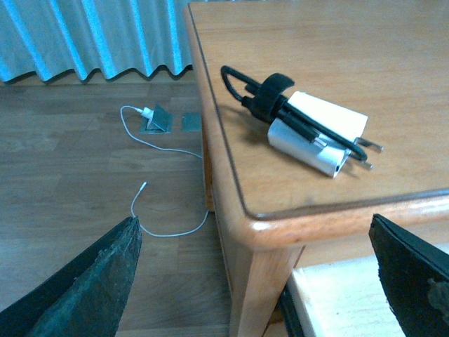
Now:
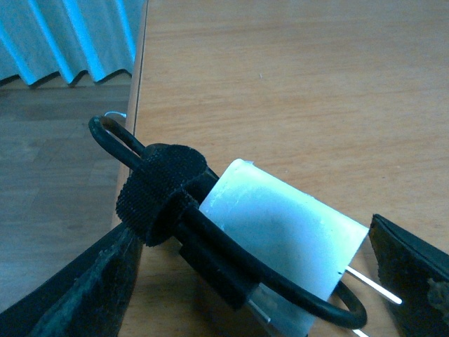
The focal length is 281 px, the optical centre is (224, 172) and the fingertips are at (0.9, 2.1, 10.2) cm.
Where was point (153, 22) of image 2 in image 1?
[200, 21]
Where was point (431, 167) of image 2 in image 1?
[403, 111]
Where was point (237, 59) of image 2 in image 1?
[270, 48]
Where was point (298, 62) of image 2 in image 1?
[314, 51]
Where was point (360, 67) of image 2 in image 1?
[358, 55]
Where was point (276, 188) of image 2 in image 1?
[322, 102]
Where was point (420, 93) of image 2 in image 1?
[398, 72]
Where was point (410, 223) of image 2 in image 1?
[389, 136]
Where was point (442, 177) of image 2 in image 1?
[409, 116]
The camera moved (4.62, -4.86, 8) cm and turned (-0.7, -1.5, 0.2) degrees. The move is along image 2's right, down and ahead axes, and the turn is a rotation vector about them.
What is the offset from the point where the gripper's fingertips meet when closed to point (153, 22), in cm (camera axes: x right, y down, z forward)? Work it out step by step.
Same point in image 1: (200, 21)
Lens distortion: small
Corrected for the turn = (200, 21) rotated by (0.7, 1.5, -0.2) degrees = (207, 17)
Shift in x = 207 - 153 = 54 px
Pixels from centre = 207 - 224 = -17 px
Depth = (focal length × move right - pixels from centre × move ahead) / shift = (281 × 4.62 - (-17) × 8) / 54 = (1298.22 - (-136)) / 54 = 1434.22 / 54 = 26.6 cm
Right of the camera ≈ -6.7 cm
Down from the camera ≈ -14.4 cm
From the fingertips = (right, down, depth) - fingertips = (-6.7, -14.4, 26.6) - (0.9, 2.1, 10.2) = (-7.6, -16.5, 16.4) cm
Between the fingers? no
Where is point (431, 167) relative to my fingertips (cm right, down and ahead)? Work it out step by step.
Same point in image 1: (403, 111)
Lens distortion: small
Corrected for the turn = (403, 111) rotated by (0.7, 1.5, -0.2) degrees = (414, 106)
Shift in y = 106 - 167 = -61 px
Pixels from centre = 106 - 172 = -66 px
Depth = (focal length × move down - pixels from centre × move ahead) / shift = (281 × (-4.86) - (-66) × 8) / (-61) = (-1365.66 - (-528)) / (-61) = -837.66 / (-61) = 13.7 cm
Right of the camera = (x - centre x) × depth / focal length = (431 - 224) × 13.7 / 281 = 10.1 cm
Down from the camera = (y - centre y) × depth / focal length = (167 - 172) × 13.7 / 281 = -0.2 cm
From the fingertips = (right, down, depth) - fingertips = (10.1, -0.2, 13.7) - (0.9, 2.1, 10.2) = (9.2, -2.3, 3.5) cm
Between the fingers? no
